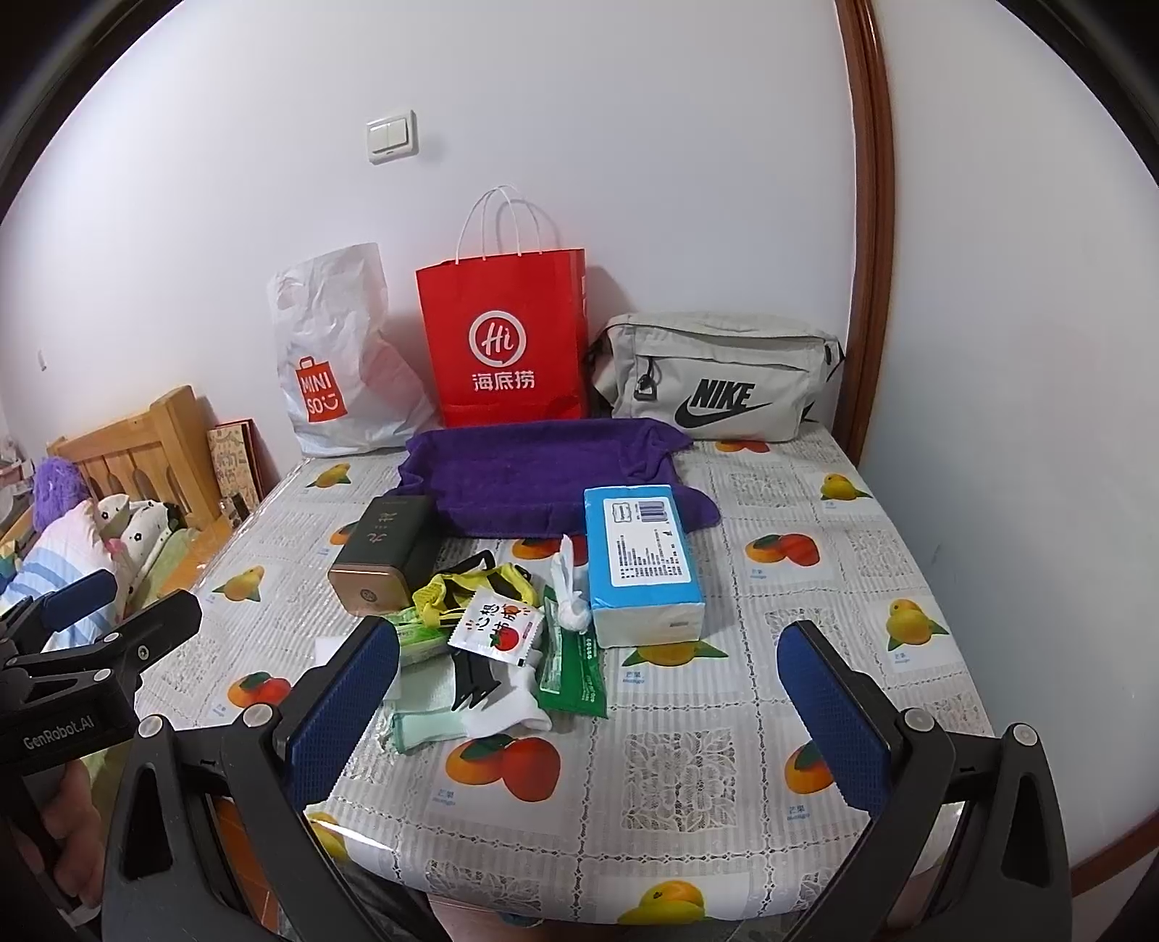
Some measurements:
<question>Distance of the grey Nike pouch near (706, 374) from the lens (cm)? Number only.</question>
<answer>60.0</answer>
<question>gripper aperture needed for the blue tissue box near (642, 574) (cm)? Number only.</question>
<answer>8.7</answer>
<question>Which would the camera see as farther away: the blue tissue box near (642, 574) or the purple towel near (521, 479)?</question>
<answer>purple towel</answer>
